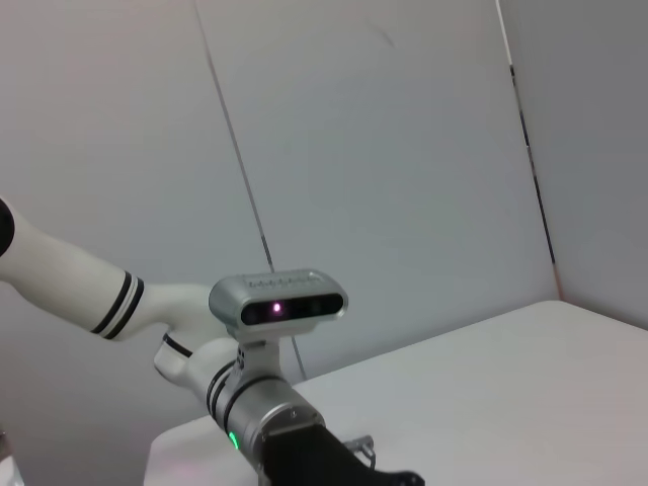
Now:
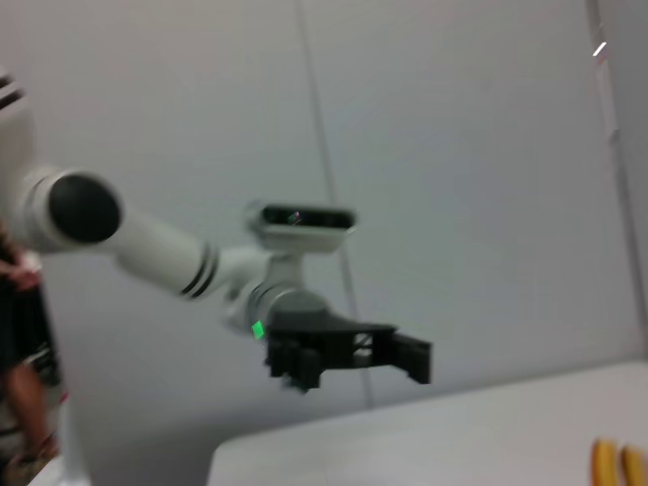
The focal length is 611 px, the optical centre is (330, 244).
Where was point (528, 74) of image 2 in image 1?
[424, 28]
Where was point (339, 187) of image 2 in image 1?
[249, 163]
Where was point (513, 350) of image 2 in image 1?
[437, 301]
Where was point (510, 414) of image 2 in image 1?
[436, 365]
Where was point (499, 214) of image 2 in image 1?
[411, 171]
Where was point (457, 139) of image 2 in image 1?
[361, 101]
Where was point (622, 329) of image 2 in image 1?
[536, 267]
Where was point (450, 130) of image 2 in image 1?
[353, 93]
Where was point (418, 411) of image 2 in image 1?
[351, 373]
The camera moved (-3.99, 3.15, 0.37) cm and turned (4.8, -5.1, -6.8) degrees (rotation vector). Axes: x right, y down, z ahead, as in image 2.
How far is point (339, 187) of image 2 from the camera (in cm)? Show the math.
Same point in image 1: (249, 163)
Lens distortion: small
Without the rotation = (249, 163) rotated by (-4.8, 5.1, 6.8) degrees = (311, 209)
Shift in x = 311 − 339 = -28 px
Pixels from centre = 311 − 330 = -19 px
Depth = (focal length × move right − pixels from centre × move ahead) ÷ shift = (611 × (-3.99) − (-19) × 0.37) ÷ (-28) = (-2437.89 − (-7.03)) ÷ (-28) = -2430.86 ÷ (-28) = 86.8 cm
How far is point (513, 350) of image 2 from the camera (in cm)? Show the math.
Same point in image 1: (437, 301)
Lens distortion: small
Without the rotation = (437, 301) rotated by (-4.8, 5.1, 6.8) degrees = (485, 371)
Shift in x = 485 − 513 = -28 px
Pixels from centre = 485 − 330 = 155 px
Depth = (focal length × move right − pixels from centre × move ahead) ÷ shift = (611 × (-3.99) − 155 × 0.37) ÷ (-28) = (-2437.89 − 57.35) ÷ (-28) = -2495.24 ÷ (-28) = 89.1 cm
